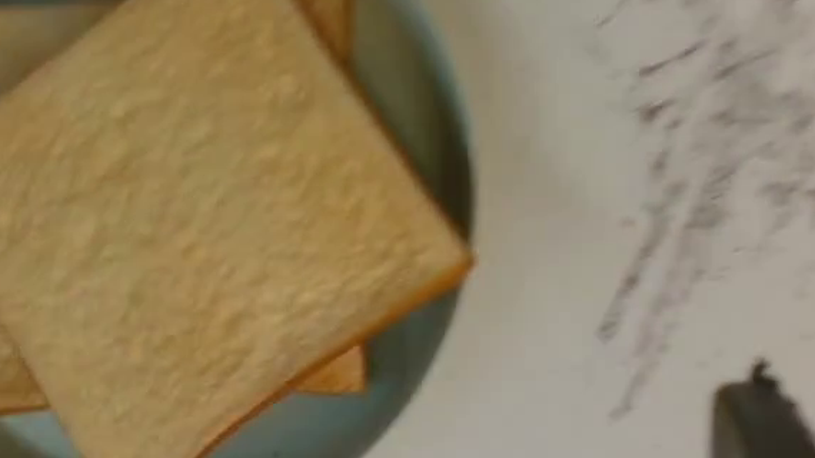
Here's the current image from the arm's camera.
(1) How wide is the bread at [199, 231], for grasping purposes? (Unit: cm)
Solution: about 11.2 cm
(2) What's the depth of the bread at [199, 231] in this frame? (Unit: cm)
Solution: about 33.5 cm
